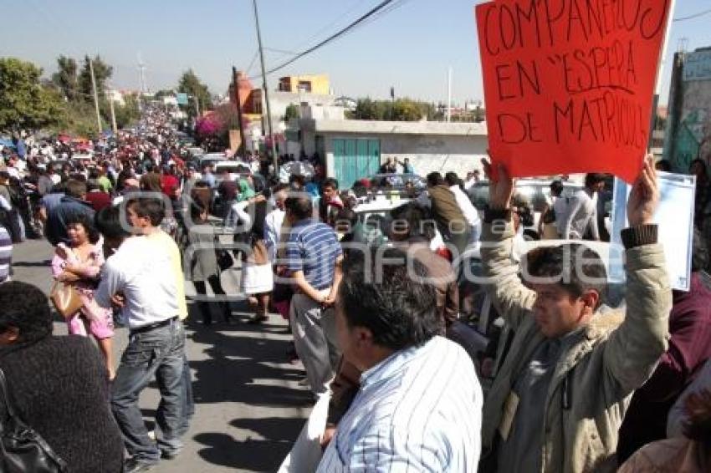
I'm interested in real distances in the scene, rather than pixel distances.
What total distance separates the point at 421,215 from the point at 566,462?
2833mm

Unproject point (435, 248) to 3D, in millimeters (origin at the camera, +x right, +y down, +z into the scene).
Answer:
(705, 107, 4617)

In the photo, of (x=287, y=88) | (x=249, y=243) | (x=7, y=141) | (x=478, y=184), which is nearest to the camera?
(x=249, y=243)

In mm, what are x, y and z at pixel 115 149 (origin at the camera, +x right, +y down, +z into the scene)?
(-18199, -6615, 39594)

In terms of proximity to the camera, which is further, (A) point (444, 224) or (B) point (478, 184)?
(B) point (478, 184)

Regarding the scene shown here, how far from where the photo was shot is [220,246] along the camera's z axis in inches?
283

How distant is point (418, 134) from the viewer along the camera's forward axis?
25.0 meters

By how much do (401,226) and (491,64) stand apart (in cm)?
216

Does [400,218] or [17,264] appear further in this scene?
[17,264]

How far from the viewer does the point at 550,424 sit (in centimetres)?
187

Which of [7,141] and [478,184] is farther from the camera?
[7,141]

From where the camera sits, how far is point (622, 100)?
1.99 meters

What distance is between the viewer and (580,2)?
1979mm

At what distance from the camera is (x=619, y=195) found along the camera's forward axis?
236 centimetres

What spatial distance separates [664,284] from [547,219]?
7758 millimetres

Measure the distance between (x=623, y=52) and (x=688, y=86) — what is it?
11071mm

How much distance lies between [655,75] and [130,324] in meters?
3.29

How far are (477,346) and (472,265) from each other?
113 cm

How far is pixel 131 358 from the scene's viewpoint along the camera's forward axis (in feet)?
11.7

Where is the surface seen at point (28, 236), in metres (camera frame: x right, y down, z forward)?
(-8.40, 0.01, 13.45)

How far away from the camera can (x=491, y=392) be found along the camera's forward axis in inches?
83.3

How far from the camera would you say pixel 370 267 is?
5.06 ft

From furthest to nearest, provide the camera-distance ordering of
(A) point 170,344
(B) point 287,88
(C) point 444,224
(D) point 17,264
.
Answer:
(B) point 287,88
(D) point 17,264
(C) point 444,224
(A) point 170,344
